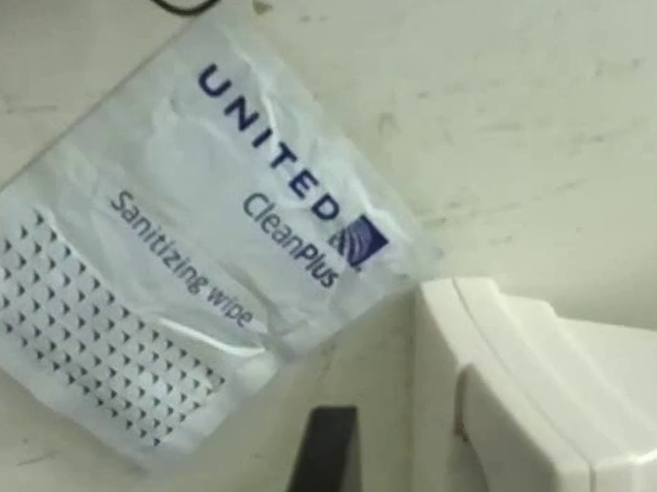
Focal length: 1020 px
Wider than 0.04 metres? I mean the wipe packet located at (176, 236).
Yes

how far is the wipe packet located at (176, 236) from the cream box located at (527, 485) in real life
0.08 metres

